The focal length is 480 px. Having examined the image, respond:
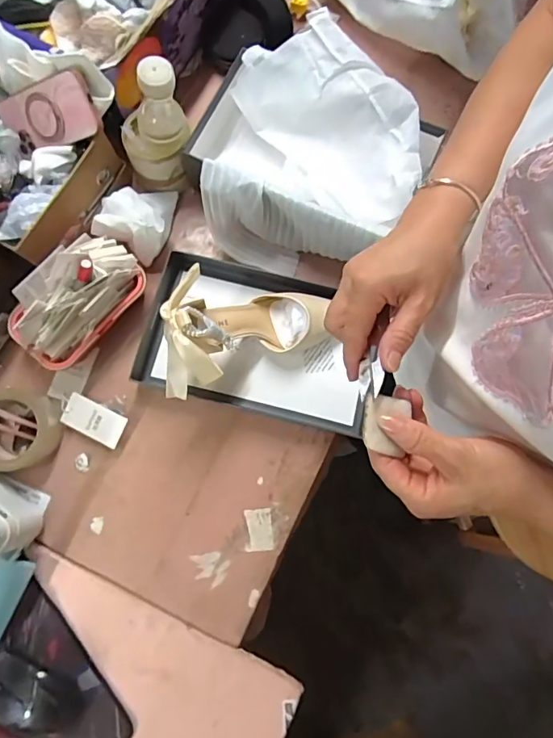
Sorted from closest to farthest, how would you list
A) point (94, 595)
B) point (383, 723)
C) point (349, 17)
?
point (94, 595), point (349, 17), point (383, 723)

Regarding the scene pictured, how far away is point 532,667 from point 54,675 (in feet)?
3.799

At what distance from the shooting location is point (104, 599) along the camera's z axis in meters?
0.607

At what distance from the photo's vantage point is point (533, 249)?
0.271 meters

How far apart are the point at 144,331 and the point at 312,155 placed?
12.88 inches

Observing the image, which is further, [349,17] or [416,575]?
[416,575]

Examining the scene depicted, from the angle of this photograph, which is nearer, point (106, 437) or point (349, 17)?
point (106, 437)

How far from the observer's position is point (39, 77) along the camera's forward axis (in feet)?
1.796

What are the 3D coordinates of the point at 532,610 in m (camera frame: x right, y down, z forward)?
(0.648, 0.603, 1.251)

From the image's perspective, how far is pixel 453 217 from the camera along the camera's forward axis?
0.352m

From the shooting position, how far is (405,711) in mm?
1191

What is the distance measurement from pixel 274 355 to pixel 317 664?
34.03 inches

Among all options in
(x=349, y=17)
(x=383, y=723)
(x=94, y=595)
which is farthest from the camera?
(x=383, y=723)

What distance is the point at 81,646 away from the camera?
0.602m

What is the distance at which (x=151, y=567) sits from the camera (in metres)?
0.613

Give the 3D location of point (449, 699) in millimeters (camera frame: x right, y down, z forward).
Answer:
(414, 783, 1206)

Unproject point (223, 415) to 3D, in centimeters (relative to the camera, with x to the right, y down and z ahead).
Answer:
(-6.8, 5.8, 63.1)

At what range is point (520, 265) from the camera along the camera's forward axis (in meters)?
0.282

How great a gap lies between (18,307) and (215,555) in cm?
38.6

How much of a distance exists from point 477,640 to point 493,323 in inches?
47.54

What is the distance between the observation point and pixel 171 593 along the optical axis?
611 millimetres

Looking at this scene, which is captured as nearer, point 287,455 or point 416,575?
point 287,455

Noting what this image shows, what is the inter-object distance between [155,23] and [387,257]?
1.538 feet
